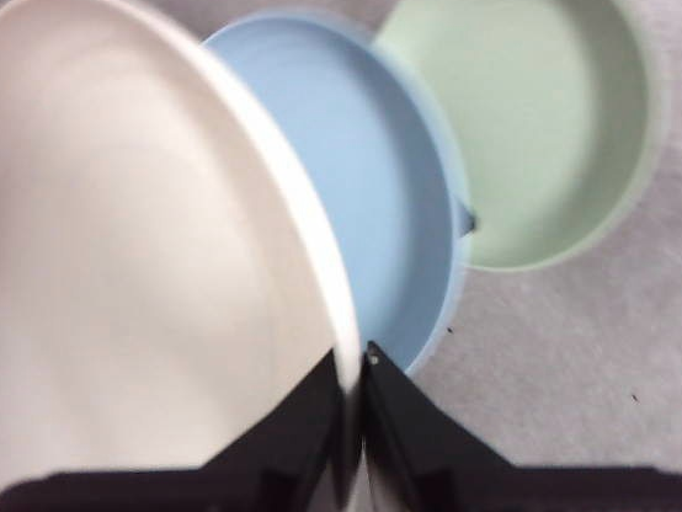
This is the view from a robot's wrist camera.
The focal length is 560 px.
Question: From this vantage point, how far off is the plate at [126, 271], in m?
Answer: 0.178 metres.

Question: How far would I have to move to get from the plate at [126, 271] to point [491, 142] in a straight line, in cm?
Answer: 26.5 centimetres.

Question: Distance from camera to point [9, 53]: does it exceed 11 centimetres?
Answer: Yep.

